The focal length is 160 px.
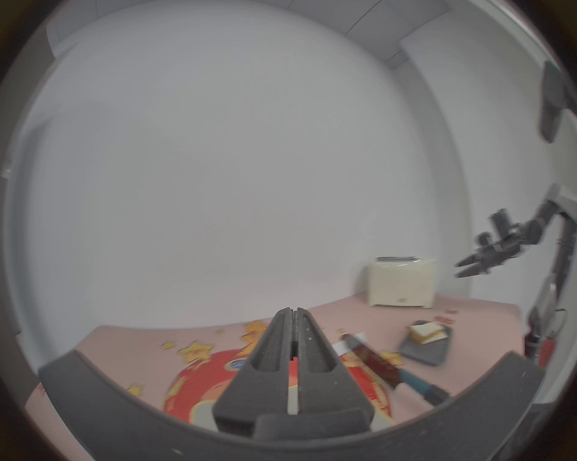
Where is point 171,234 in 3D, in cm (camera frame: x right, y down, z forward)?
(-33.8, 1.1, 39.6)

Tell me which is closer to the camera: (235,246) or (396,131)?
(235,246)

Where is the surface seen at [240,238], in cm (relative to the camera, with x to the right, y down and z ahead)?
(-14.0, 2.3, 45.1)

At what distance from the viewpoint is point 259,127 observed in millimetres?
434

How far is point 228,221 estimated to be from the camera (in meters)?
0.44

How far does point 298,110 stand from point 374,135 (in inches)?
12.14

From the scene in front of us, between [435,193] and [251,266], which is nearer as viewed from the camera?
[251,266]

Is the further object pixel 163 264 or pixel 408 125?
pixel 408 125

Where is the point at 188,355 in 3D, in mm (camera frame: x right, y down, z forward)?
(-204, 253, 236)

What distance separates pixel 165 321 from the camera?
35.4 centimetres

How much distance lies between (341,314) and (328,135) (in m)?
0.56

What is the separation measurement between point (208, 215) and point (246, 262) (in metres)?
0.18

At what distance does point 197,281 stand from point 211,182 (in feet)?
0.95

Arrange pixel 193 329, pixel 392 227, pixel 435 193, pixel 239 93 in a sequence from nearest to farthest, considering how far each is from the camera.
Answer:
pixel 193 329 < pixel 239 93 < pixel 392 227 < pixel 435 193

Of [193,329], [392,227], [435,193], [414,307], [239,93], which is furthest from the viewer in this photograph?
[435,193]

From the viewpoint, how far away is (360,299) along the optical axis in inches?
18.64

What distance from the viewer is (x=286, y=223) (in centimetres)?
46.1

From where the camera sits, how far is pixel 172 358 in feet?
0.71

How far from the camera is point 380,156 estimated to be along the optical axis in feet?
1.69

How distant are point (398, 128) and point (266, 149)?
0.60 m

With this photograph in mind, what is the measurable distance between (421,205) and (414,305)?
437 mm

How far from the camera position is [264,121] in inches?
17.15

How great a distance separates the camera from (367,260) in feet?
1.69
